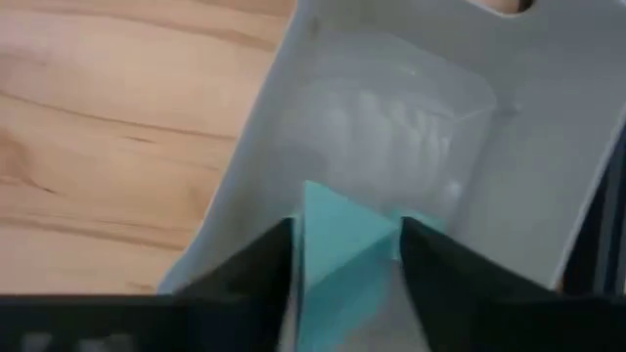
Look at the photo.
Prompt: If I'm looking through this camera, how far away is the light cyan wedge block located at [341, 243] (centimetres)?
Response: That's 10.8 centimetres.

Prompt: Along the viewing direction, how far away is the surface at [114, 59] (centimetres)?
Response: Somewhere near 19.3 centimetres.

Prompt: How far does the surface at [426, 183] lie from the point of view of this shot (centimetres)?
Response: About 19.7 centimetres from the camera.

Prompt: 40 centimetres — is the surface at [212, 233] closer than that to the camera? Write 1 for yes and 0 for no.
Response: 1

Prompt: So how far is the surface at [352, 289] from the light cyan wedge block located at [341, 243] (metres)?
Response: roughly 0.019 metres

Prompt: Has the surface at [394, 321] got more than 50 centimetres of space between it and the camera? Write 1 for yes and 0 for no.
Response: 0

